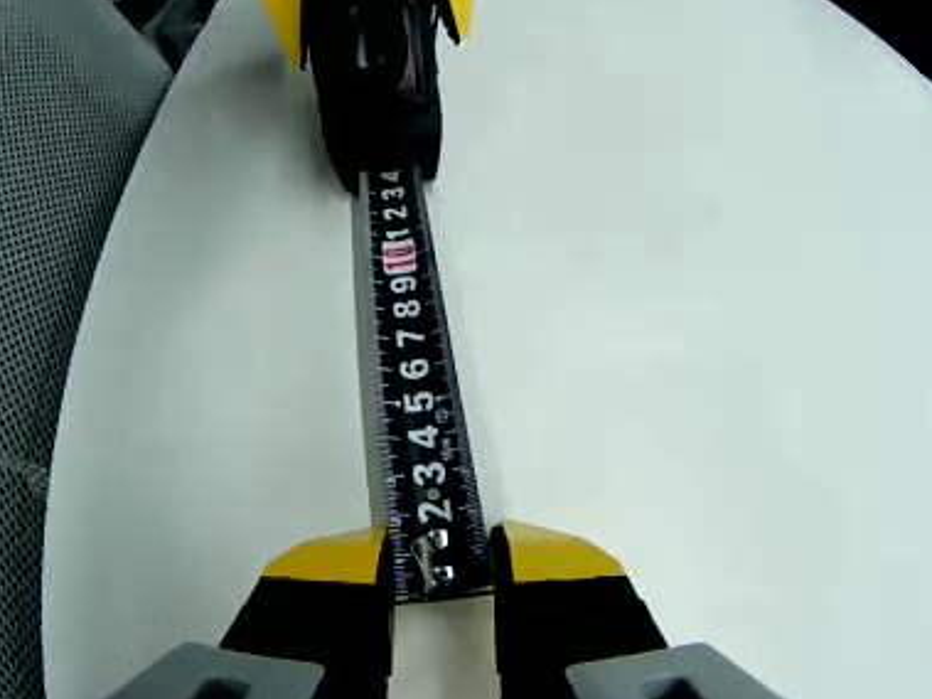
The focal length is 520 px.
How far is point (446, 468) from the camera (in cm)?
12.7
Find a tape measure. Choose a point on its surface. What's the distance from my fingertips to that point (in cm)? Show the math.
Where the fingertips would meet: pixel (443, 523), depth ≈ 12.5 cm
Tape measure: pixel (438, 535), depth ≈ 11.6 cm
Ahead = object depth − fingertip depth = 11.6 − 12.5 = -0.9 cm
Right of the fingertips ≈ -0.1 cm
Down from the fingertips ≈ -0.1 cm
Straight-line distance = √(ahead² + right² + down²) = √((-0.9)² + (-0.1)² + (-0.1)²) = 0.9 cm
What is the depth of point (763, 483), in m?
0.121
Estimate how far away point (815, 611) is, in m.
0.095
